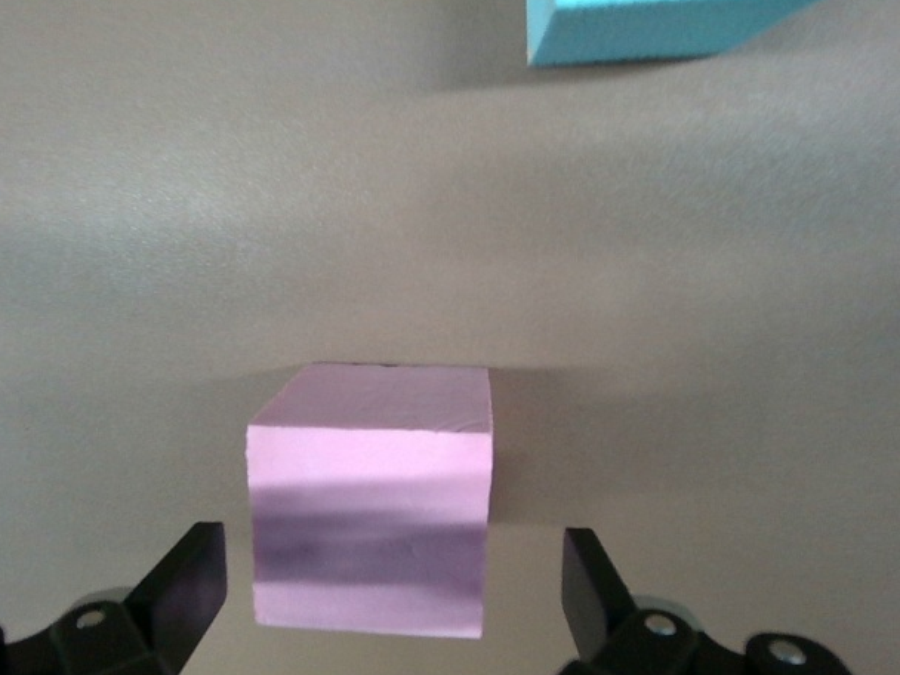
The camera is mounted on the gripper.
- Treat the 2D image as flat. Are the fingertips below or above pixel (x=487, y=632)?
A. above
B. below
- A
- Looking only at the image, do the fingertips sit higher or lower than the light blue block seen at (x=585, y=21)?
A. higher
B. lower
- B
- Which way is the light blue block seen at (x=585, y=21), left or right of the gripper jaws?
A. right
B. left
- A
